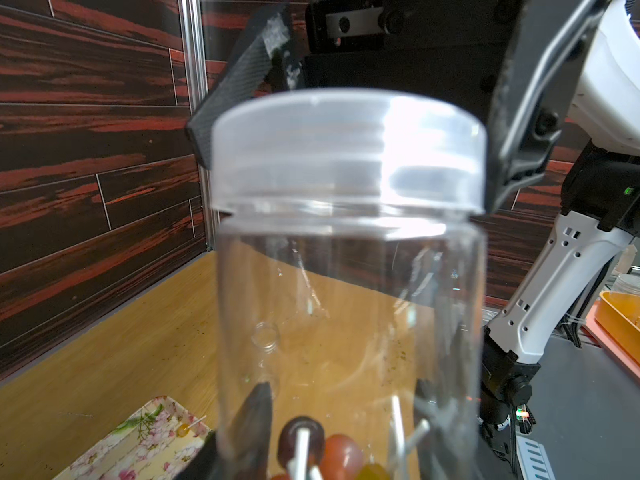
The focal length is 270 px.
1. What distance is there between the point at 160,84 and the point at 604,420 in centimetres? Leave out the unit.
107.3
2. Estimate depth: the point at 617,71. (in centimetres) Leave out the unit.
20.5
3. Quick one: depth of the point at 104,364 in centimetres? Leave out the unit.
48.8
4. Measure how far the point at 533,289 and the point at 18,53 are from each other. (in centimetres) Leave out the unit.
77.9
5. Who's farther from the camera here, the point at 18,53 or the point at 132,161?
point at 132,161
6. Tell me the distance from the camera to the point at 160,84. (in centimetres) Leave out the unit.
63.0
7. What's the distance between the point at 132,161 and the point at 617,71 in centimetres? Leave out the unit.
75.3
